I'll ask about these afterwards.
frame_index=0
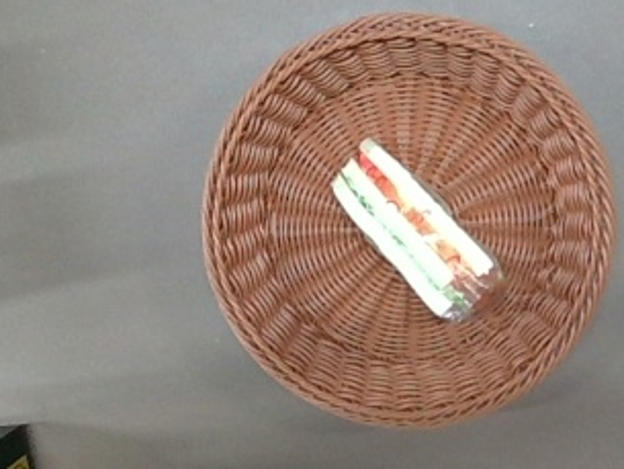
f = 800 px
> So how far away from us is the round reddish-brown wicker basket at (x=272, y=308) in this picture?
Around 0.61 metres
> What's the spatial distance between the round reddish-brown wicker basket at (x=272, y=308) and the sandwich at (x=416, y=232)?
Around 0.15 metres
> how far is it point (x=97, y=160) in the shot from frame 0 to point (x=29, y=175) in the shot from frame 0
Around 0.05 metres
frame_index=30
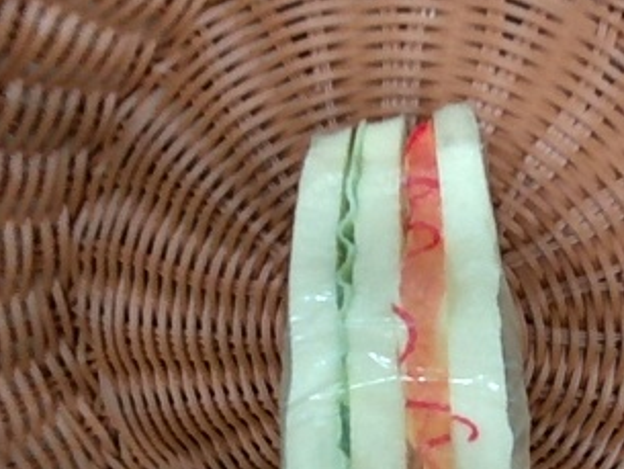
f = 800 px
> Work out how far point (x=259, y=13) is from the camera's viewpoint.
Around 0.24 metres
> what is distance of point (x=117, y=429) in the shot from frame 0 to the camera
Around 0.67 metres
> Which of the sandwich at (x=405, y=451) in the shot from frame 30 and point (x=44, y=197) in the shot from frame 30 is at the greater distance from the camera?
Point (x=44, y=197) in the shot from frame 30
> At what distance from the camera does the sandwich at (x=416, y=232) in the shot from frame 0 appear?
Around 0.52 metres
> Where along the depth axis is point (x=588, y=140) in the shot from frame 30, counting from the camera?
Around 0.22 metres
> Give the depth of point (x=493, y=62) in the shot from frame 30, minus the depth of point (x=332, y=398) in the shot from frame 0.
-0.36 metres
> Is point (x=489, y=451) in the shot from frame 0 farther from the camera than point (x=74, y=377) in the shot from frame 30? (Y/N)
Y
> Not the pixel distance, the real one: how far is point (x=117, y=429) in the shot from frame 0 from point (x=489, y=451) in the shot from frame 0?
Around 0.31 metres
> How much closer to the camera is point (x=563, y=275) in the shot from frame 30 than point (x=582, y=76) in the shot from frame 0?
0.35 metres
